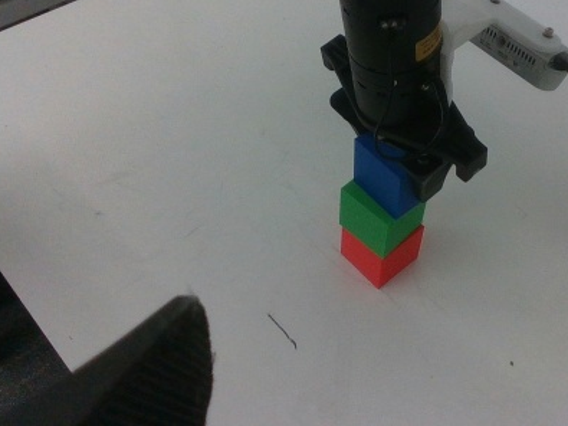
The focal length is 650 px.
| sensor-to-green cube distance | 49.3 cm |
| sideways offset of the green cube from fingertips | Left 0.2 cm |
